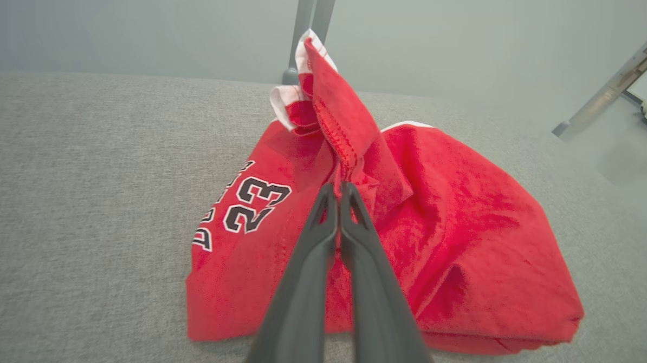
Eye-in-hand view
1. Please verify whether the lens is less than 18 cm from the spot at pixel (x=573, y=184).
nope
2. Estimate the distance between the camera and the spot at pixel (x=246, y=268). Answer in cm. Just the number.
13.0
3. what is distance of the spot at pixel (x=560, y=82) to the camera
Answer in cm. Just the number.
83.3
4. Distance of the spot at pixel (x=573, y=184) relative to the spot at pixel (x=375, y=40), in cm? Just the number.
50.3
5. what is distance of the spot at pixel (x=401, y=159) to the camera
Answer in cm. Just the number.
18.1
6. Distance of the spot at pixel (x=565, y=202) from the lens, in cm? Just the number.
30.6
